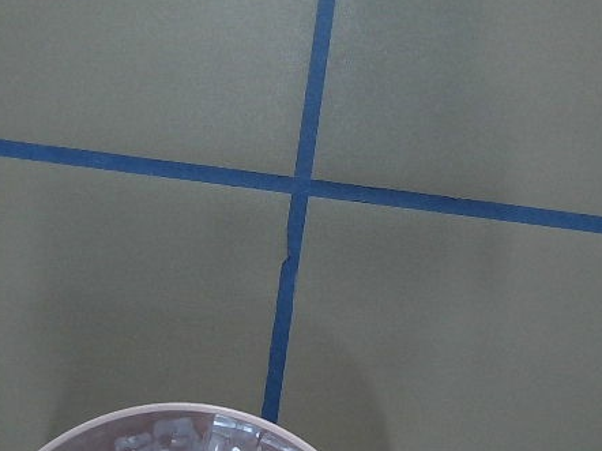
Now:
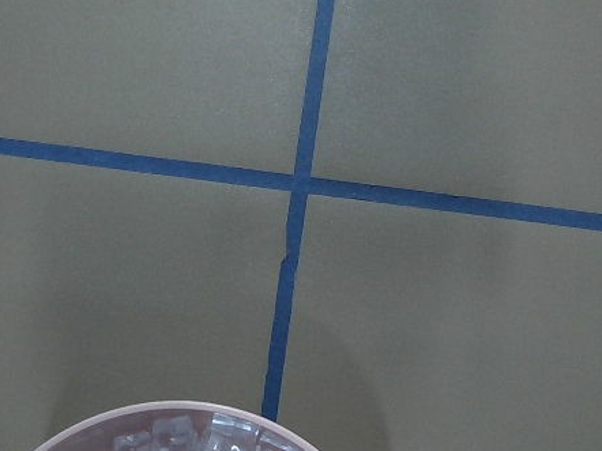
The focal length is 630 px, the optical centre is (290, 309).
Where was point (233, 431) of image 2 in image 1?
[234, 433]
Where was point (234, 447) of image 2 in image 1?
[236, 449]
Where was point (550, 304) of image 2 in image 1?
[550, 306]
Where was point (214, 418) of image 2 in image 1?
[215, 420]
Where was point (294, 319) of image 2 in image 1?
[295, 321]
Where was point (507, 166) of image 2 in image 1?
[507, 169]
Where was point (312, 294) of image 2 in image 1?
[312, 296]
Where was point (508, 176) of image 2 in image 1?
[508, 178]
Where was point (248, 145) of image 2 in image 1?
[249, 147]
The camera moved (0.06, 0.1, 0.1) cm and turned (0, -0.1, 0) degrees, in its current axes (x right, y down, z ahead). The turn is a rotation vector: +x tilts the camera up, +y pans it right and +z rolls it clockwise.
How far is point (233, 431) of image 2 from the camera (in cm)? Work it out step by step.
In image 1: (234, 433)
Lens distortion: small
With the camera's turn undone = (234, 433) rotated by (0, 0.1, 0) degrees = (235, 433)
Shift in x = 235 − 233 = 2 px, too small to triangulate
Depth by eye ≈ 31.2 cm
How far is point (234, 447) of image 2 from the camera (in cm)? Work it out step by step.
In image 1: (236, 449)
Lens distortion: small
With the camera's turn undone = (236, 449) rotated by (0, 0.1, 0) degrees = (237, 449)
Shift in x = 237 − 234 = 3 px, too small to triangulate
Depth by eye ≈ 31.5 cm
